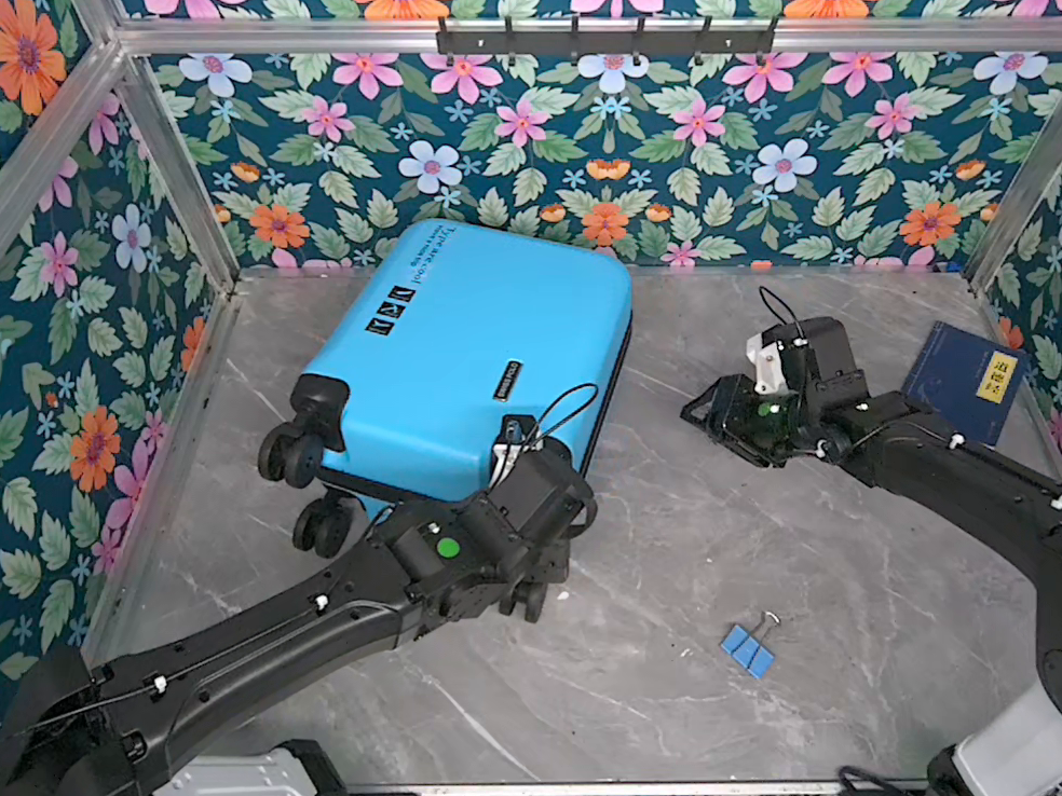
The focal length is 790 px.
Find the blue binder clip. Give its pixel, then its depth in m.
(750, 649), 0.847 m
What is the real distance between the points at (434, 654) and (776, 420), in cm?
44.7
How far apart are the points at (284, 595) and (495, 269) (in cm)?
52.2
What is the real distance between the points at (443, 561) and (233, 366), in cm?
70.4
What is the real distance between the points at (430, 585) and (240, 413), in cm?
65.2
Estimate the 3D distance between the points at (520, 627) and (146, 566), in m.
0.459
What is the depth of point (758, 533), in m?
0.951
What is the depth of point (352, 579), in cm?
51.0
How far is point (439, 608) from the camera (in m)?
0.537
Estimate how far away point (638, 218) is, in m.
1.185
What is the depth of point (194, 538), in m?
0.953
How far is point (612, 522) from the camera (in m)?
0.966
